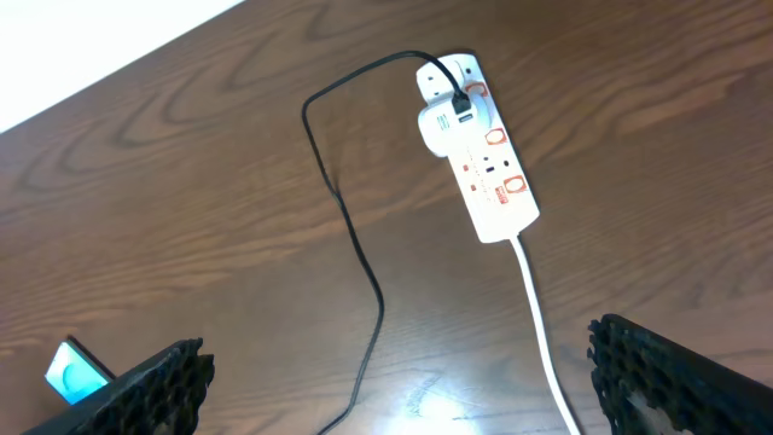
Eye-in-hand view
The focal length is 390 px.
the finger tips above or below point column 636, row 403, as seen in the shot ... Above.
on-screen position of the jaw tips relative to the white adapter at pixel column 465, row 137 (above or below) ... Below.
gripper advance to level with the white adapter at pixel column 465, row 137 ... 0.307m.
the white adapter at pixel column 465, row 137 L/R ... Right.
